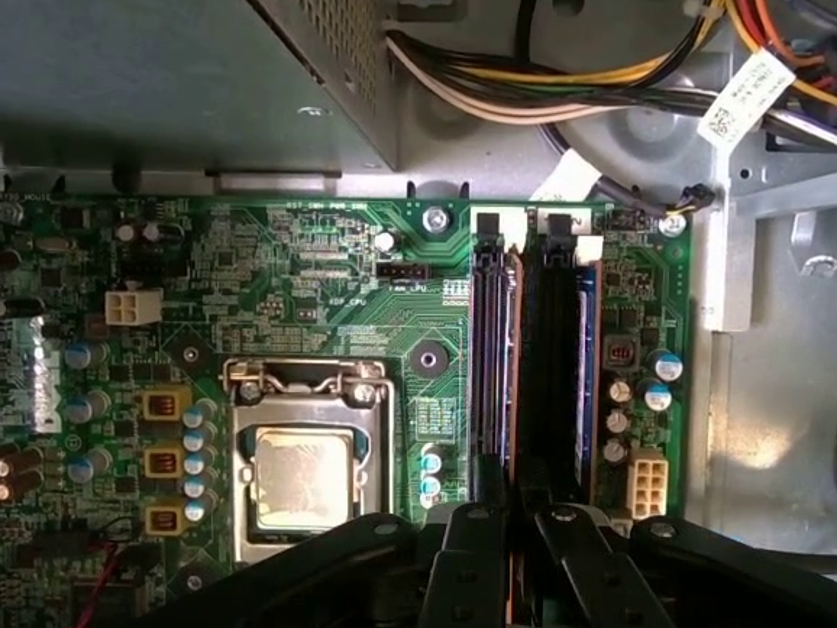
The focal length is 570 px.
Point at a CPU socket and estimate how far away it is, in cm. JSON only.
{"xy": [313, 449], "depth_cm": 17.6}
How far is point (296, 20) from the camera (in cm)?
7.8
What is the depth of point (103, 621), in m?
0.18
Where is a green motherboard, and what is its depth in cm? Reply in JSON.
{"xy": [239, 372], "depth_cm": 17.7}
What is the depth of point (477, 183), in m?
0.18
